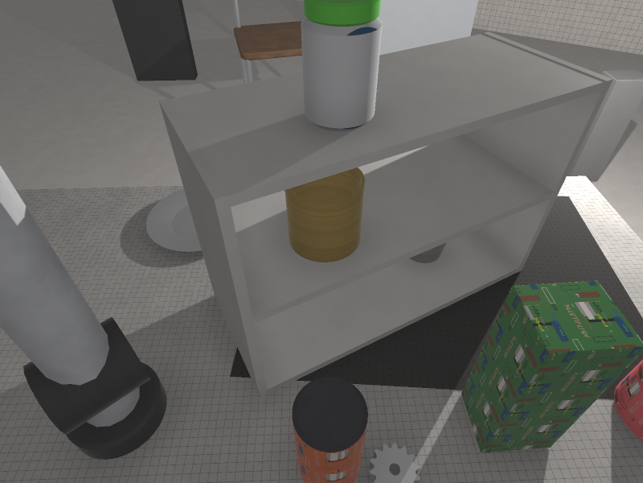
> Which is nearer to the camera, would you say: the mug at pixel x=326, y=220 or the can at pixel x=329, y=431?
The can is closer to the camera.
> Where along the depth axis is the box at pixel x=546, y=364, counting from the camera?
It's 12.6 in away.
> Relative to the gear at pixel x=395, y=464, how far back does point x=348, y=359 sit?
Roughly 4.2 in.
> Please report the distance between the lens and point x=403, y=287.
23.6 in, roughly.
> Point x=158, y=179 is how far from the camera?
Point x=158, y=179 sits about 76.1 in away.
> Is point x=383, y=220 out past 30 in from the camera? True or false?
false
